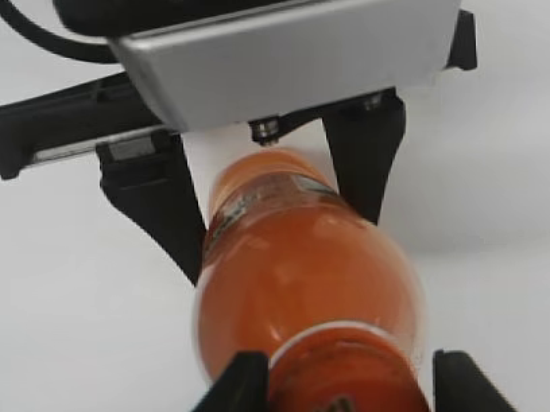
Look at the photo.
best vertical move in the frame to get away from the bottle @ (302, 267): down
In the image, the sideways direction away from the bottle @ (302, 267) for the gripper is right.
